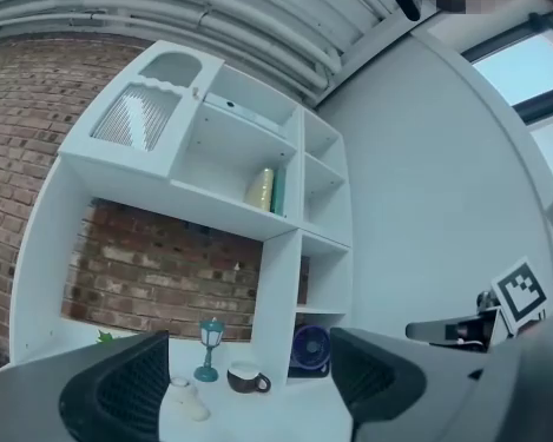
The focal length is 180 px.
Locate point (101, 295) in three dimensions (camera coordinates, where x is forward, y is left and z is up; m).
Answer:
(0.426, 0.619, -0.251)

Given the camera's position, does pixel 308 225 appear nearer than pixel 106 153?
No

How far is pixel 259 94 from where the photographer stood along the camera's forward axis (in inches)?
30.84

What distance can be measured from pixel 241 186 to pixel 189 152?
276mm

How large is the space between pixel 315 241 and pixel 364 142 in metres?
0.874

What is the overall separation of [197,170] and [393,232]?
93.6cm

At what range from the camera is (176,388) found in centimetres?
25.6

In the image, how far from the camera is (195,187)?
430mm

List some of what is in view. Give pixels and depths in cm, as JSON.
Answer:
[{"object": "fan", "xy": [310, 347], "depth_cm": 51.2}]

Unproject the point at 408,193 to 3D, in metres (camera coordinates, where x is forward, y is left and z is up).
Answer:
(0.786, -0.644, 0.144)

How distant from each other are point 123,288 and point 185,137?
569 millimetres

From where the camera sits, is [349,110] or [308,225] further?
[349,110]

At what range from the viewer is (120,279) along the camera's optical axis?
1.585ft

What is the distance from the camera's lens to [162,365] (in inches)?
2.32

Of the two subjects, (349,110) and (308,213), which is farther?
(349,110)

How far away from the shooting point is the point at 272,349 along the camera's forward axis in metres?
0.488

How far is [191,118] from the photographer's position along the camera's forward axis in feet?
1.521

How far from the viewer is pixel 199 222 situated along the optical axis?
0.629m
